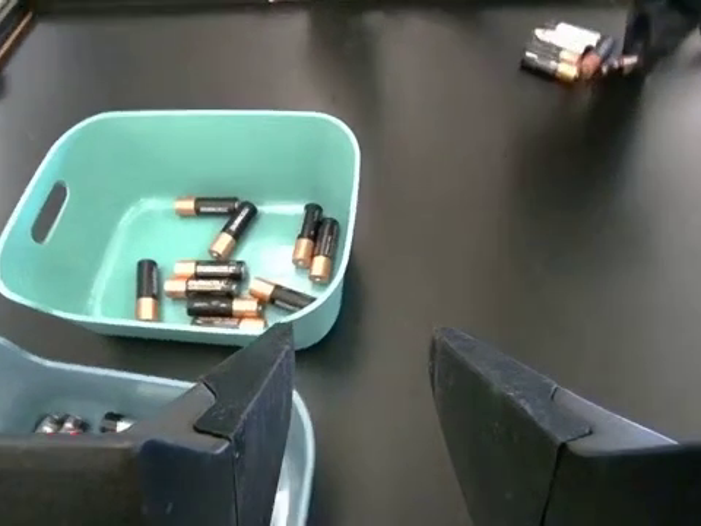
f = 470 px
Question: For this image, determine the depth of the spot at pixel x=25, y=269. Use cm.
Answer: The depth is 28.2 centimetres.

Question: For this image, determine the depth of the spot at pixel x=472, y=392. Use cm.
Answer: The depth is 8.3 centimetres.

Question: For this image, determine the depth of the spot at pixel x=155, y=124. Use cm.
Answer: The depth is 33.8 centimetres.

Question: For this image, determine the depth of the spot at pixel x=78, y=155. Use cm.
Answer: The depth is 32.7 centimetres.

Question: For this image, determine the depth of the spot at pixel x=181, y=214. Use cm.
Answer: The depth is 37.4 centimetres.

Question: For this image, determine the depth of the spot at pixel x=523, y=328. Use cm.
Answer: The depth is 32.6 centimetres.

